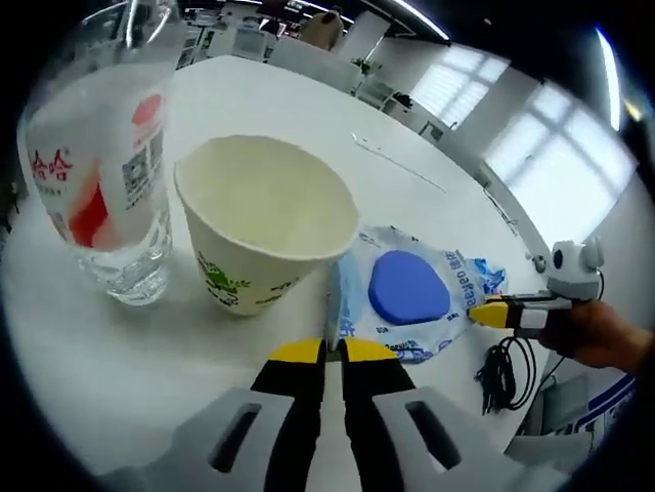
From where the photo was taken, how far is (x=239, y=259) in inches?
2.39

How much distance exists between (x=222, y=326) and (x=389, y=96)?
352.9 cm

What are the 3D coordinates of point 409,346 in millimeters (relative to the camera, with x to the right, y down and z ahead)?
(61, 81, 152)

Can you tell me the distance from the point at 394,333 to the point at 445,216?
31.4 cm

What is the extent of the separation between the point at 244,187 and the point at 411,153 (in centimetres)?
60.4

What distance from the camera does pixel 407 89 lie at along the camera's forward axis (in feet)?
11.595

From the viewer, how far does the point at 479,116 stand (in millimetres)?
2206

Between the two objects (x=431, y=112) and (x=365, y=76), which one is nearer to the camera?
(x=365, y=76)

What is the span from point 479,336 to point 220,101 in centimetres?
51.2

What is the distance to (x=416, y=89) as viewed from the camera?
335.9 cm

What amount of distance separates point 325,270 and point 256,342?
0.253ft

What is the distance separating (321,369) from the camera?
0.082 metres

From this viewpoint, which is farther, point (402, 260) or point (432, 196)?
point (432, 196)

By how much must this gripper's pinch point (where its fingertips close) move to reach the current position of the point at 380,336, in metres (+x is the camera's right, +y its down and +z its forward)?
(0.036, 0.016, 0.020)

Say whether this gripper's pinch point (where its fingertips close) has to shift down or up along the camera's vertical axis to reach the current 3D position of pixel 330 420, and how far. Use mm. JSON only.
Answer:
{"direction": "down", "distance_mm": 55}

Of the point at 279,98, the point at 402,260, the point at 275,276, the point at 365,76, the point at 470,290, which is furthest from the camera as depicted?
the point at 365,76

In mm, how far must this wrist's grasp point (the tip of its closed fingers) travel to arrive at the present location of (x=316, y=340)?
23

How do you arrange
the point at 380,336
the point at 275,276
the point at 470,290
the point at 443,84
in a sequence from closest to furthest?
the point at 275,276 < the point at 380,336 < the point at 470,290 < the point at 443,84

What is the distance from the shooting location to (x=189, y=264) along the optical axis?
11.5cm

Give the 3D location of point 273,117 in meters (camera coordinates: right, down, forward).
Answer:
(-0.097, -0.205, 0.295)

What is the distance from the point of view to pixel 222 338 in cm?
10.2

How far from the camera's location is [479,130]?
88.02 inches

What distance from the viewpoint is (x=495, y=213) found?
3.089 feet

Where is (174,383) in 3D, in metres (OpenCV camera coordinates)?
(-0.083, 0.072, 0.071)

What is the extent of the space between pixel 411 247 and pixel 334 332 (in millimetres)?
135

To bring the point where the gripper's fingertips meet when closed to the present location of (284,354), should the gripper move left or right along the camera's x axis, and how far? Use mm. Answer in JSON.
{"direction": "left", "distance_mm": 20}

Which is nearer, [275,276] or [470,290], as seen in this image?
[275,276]
